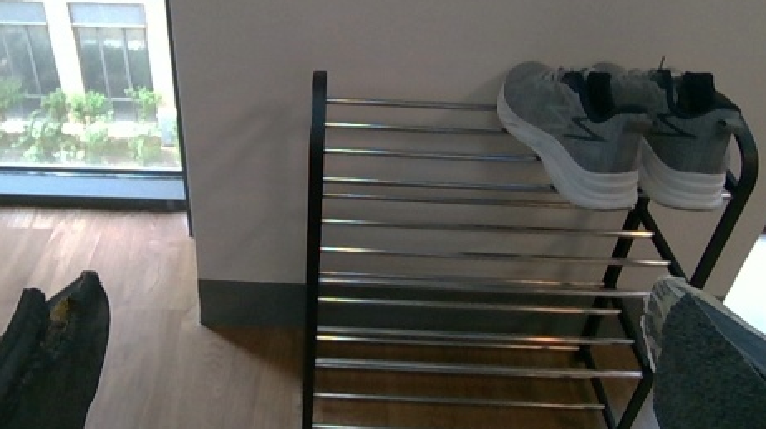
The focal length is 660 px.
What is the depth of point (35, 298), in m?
0.093
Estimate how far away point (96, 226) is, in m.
1.365
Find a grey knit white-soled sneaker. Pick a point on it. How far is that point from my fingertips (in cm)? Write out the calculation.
Where the fingertips would meet: at (369, 295), depth ≈ 10.2 cm
Grey knit white-soled sneaker: at (564, 113), depth ≈ 70.6 cm
Forward = object depth - fingertip depth = 70.6 - 10.2 = 60.4 cm
Right of the fingertips ≈ 26.2 cm
Down from the fingertips ≈ -6.8 cm
Distance = √(forward² + right² + down²) = √(60.4² + 26.2² + (-6.8)²) = 66.2 cm
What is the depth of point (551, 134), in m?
0.720
